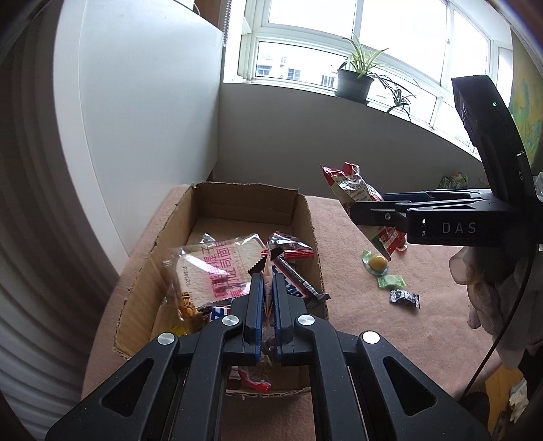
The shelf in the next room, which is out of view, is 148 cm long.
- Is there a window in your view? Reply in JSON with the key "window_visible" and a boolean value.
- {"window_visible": true}
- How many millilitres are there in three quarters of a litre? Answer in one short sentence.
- There are 750 millilitres in three quarters of a litre.
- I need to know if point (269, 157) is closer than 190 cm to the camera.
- yes
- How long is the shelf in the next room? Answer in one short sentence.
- The shelf in the next room is 148 cm long.
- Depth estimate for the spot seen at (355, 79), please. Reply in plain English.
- Estimated at 57.2 cm.
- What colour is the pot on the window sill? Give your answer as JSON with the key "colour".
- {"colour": "black"}
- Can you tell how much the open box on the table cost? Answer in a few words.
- No, I can't tell its price.
